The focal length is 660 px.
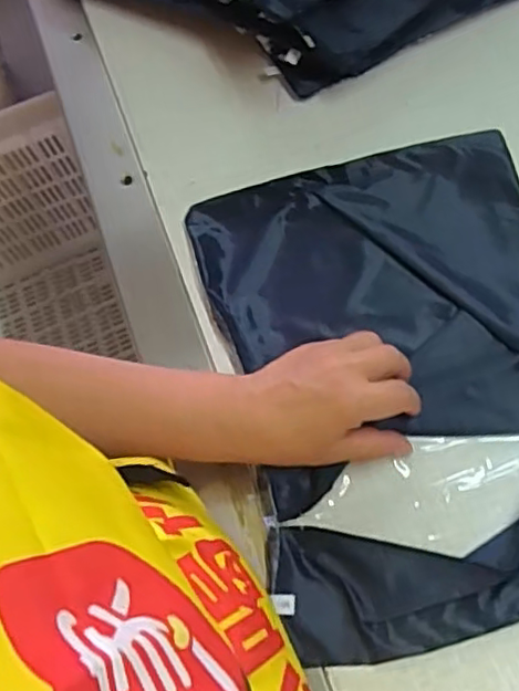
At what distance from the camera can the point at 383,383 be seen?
1.384 feet

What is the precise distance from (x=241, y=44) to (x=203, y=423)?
0.363 m

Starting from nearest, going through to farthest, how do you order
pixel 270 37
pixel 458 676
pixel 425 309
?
pixel 458 676 → pixel 425 309 → pixel 270 37

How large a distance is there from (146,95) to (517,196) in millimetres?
364

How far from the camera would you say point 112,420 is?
40.4 cm

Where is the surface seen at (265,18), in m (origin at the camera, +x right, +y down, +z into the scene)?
(0.005, -0.278, 0.530)

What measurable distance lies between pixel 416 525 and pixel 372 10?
40.4 centimetres

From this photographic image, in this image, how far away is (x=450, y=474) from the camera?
44.8cm

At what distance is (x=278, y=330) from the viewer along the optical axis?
1.629ft

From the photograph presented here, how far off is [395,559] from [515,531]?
0.078 m

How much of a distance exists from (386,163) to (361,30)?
116mm

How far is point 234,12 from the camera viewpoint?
0.561m

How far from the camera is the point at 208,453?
16.34 inches

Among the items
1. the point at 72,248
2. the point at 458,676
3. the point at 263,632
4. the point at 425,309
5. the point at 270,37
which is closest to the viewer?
the point at 263,632

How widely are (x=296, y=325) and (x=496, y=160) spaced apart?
0.691ft

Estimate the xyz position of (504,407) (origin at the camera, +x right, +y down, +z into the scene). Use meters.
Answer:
(0.169, 0.041, 0.453)

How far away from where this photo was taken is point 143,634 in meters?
0.240

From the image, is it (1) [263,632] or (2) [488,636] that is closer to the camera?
(1) [263,632]

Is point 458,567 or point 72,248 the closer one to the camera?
point 458,567

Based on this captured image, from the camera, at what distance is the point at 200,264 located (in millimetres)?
520

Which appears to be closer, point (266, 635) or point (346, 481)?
point (266, 635)

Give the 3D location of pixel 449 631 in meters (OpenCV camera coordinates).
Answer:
(0.116, 0.169, 0.417)

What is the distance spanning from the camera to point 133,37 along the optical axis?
62.9 centimetres
